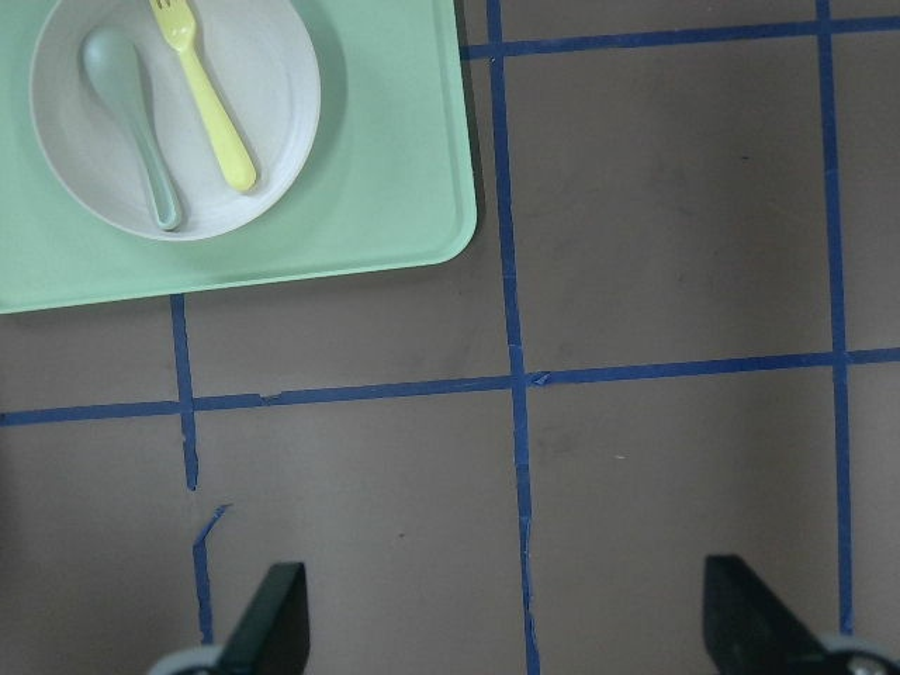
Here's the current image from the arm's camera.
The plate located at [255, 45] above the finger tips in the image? Yes.
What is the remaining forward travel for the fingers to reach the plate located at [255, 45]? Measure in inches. 12.8 in forward.
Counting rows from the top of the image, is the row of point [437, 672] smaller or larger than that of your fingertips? The row number is larger for point [437, 672].
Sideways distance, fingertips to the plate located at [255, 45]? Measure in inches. 6.1 in to the left, more or less.
